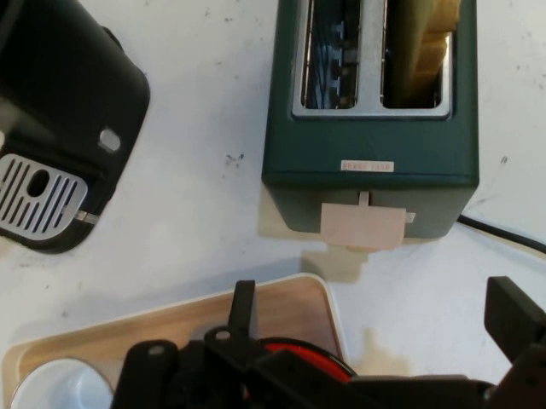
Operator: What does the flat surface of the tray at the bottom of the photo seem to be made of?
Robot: It seems to be made of wood, or something with a wood-look finish.
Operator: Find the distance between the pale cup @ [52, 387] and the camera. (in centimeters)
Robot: 40.9
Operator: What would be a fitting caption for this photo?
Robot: A green toaster holding bread sits on a white surface near a black appliance and a tray.
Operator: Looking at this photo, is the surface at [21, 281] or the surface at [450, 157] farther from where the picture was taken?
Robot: surface at [21, 281]
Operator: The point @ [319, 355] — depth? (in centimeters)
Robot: 36.5
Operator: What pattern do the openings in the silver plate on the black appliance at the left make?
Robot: Parallel slots around an oval hole
